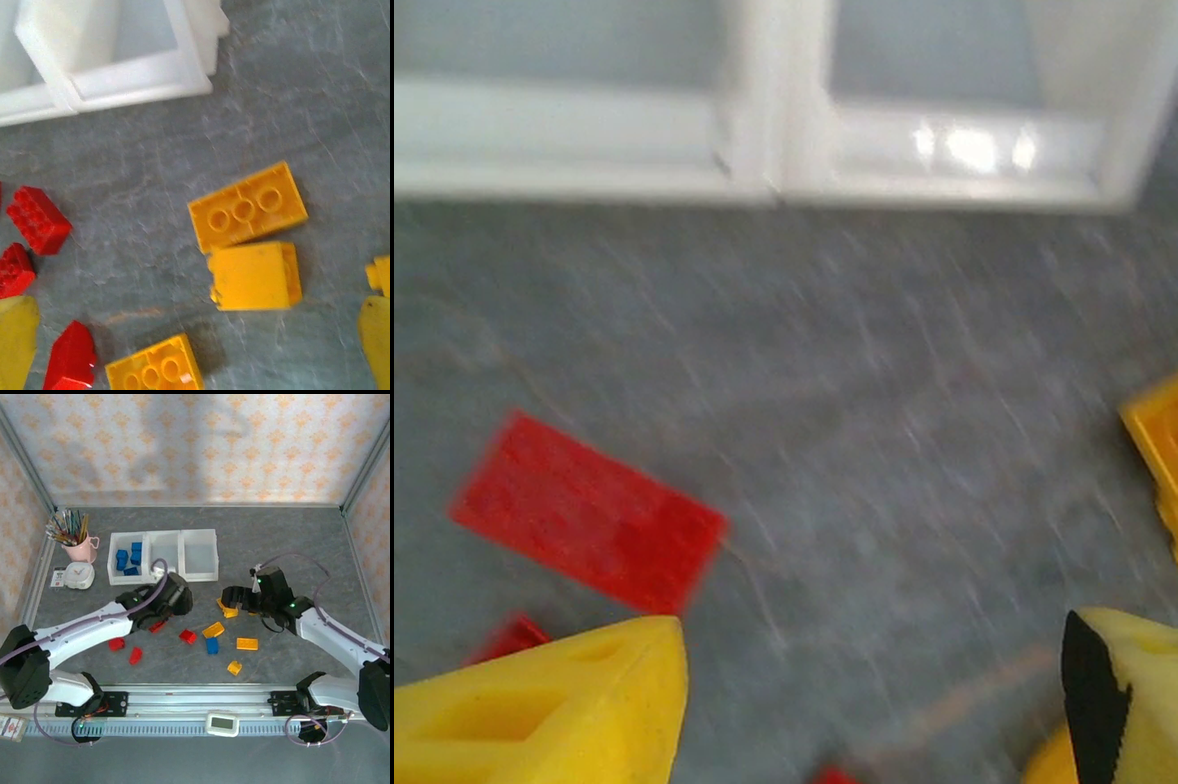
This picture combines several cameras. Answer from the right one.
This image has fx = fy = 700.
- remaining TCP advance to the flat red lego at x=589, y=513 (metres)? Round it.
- About 0.08 metres
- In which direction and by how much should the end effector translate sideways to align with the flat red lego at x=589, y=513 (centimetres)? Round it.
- Left 7 centimetres
